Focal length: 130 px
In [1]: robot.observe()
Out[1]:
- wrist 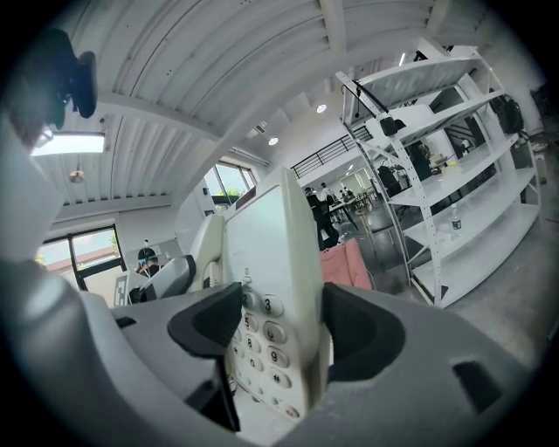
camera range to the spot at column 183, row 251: 2.00 metres
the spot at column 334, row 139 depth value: 5.62 metres
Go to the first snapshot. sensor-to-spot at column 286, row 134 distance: 6.18 metres
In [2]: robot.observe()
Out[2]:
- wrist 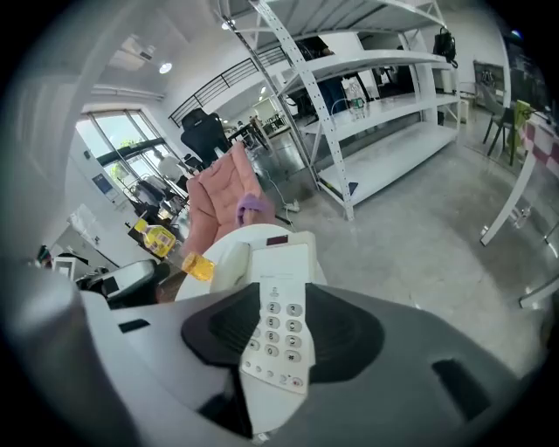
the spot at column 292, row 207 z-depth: 1.38 metres
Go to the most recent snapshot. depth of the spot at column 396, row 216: 0.79 metres
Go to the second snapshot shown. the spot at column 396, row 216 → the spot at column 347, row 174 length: 0.55 metres
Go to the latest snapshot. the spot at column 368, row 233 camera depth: 0.84 metres
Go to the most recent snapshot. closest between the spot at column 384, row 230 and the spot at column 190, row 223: The spot at column 384, row 230
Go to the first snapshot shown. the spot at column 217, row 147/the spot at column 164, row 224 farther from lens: The spot at column 164, row 224
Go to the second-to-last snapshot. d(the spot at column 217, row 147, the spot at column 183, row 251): 1.84 metres
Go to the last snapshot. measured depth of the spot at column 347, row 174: 1.07 metres
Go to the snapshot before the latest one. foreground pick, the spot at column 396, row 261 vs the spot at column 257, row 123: The spot at column 396, row 261
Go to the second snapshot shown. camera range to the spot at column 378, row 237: 0.78 metres
